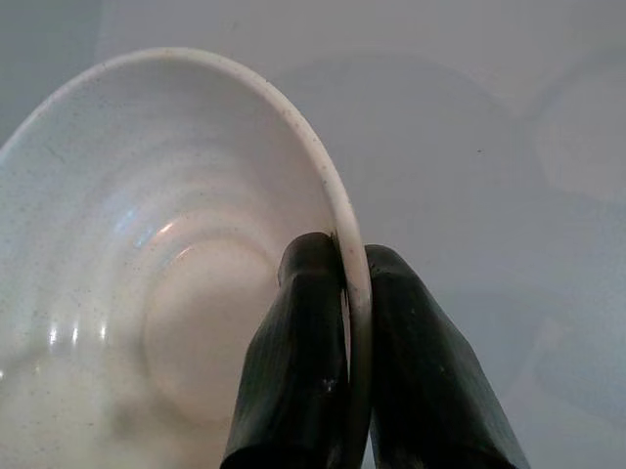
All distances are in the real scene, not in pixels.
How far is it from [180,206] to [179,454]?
0.293 feet

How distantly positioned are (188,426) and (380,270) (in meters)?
0.109

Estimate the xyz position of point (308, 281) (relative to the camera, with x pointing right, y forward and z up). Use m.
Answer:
(-0.001, 0.071, -0.009)

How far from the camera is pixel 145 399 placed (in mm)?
152

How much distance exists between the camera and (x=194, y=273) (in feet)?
0.486

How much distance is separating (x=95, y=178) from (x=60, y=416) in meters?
0.092

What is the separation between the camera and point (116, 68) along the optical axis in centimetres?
12.2

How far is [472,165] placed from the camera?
14.5cm

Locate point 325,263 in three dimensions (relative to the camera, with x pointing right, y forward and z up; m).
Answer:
(0.002, 0.077, -0.006)

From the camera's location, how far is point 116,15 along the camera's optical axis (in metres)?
0.224

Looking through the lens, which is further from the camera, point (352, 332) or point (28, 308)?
point (28, 308)

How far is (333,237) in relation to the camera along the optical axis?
0.083m

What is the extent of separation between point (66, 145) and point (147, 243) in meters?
0.045

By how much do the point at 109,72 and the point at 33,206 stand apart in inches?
2.48

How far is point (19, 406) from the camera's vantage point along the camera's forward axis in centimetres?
14.8

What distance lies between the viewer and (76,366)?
158 mm

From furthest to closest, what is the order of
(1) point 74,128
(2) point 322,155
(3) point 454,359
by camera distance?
(1) point 74,128 > (2) point 322,155 > (3) point 454,359

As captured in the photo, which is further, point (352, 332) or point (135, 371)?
point (135, 371)

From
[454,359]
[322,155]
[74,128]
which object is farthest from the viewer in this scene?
[74,128]

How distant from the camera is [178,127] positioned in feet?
0.442

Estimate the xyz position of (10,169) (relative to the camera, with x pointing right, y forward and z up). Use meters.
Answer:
(-0.107, 0.140, 0.021)
